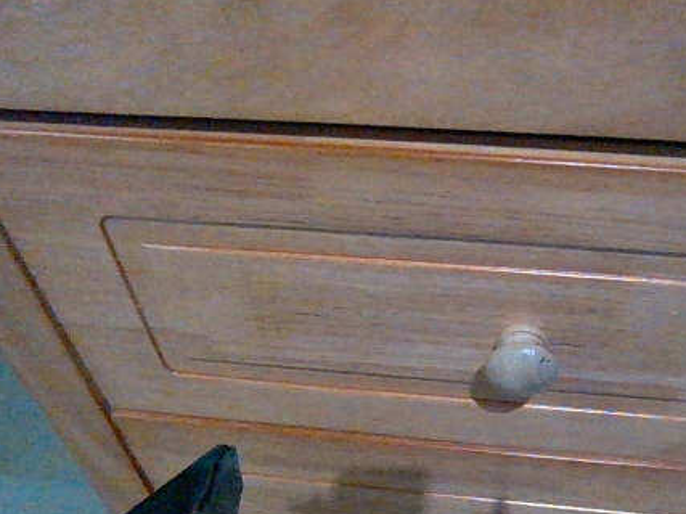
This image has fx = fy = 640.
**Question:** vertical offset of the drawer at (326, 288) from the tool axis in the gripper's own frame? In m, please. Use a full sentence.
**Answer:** The up/down offset of the drawer at (326, 288) from the tool axis, in the gripper's frame, is 0.026 metres down.

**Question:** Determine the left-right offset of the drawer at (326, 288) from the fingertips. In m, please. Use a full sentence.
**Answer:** Taken left-right from the claw, the drawer at (326, 288) is located 0.046 metres to the left.

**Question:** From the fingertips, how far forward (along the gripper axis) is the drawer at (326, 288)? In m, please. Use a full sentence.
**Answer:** Along the gripper's pointing direction, the drawer at (326, 288) lies ahead of the fingertips by 0.122 metres.

